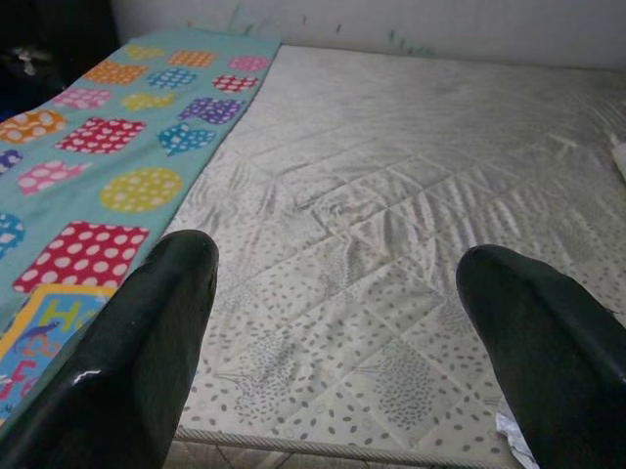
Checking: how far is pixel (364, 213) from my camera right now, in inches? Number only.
28.0

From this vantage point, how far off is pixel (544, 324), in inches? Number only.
2.8

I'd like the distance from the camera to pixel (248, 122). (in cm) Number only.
96.5

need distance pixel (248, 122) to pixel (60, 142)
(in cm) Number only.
40.3

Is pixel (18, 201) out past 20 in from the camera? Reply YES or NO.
YES.

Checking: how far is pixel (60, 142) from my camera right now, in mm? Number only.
829

